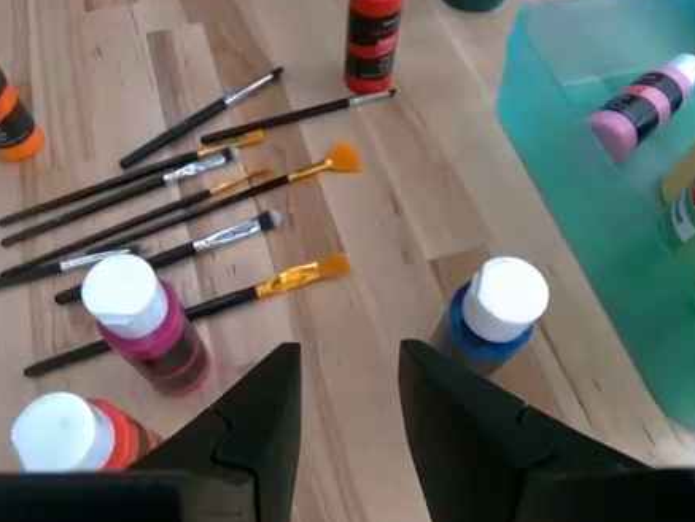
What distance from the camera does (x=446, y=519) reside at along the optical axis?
8.1 cm

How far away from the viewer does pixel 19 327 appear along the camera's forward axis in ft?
0.891

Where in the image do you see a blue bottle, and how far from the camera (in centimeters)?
(489, 317), 18.9 centimeters

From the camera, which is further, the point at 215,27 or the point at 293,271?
the point at 215,27

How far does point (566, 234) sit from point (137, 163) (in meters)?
0.273

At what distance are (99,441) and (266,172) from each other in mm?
207

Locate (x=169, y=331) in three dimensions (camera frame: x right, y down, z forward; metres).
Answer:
(-0.072, 0.028, 0.202)

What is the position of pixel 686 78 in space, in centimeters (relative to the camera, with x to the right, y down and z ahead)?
(21.5, -11.6, 34.6)

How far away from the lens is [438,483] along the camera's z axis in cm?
8.4

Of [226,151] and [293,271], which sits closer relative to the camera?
[293,271]

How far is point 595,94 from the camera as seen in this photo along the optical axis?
0.381 metres

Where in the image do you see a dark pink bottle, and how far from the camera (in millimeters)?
(155,322), 191 millimeters

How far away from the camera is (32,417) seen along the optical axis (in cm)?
15.7

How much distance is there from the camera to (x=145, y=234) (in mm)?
304

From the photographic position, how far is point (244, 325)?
28.1cm

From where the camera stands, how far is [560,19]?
1.083ft

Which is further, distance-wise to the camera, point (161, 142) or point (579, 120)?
point (161, 142)

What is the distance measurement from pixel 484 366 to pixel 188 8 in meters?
0.360

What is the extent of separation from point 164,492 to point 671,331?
271 millimetres
